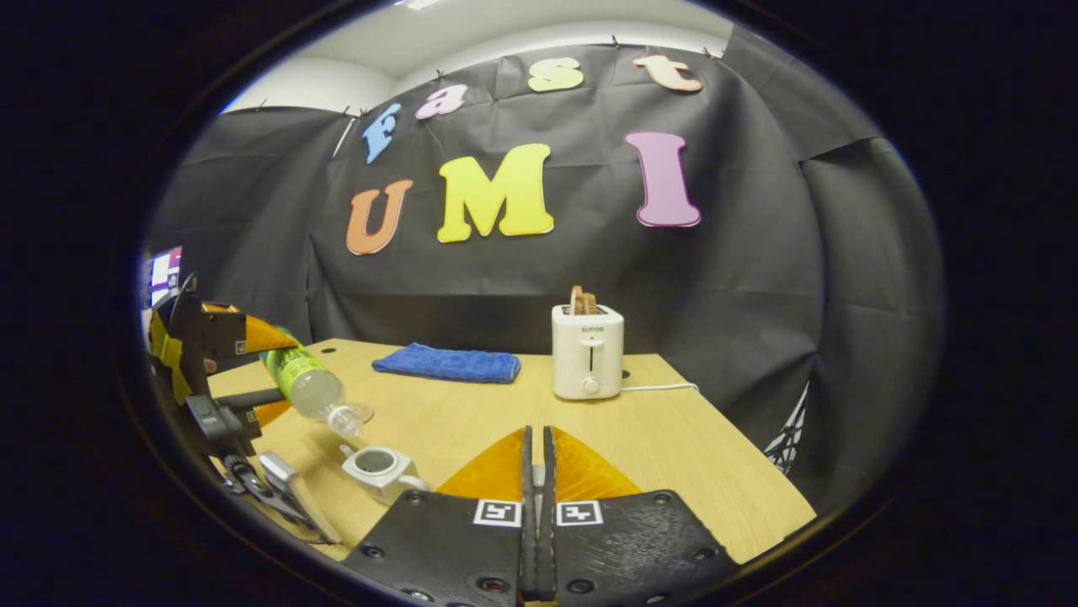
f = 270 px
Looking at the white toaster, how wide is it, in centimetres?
About 11.8 centimetres across.
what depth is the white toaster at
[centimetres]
Its depth is about 42.2 centimetres.
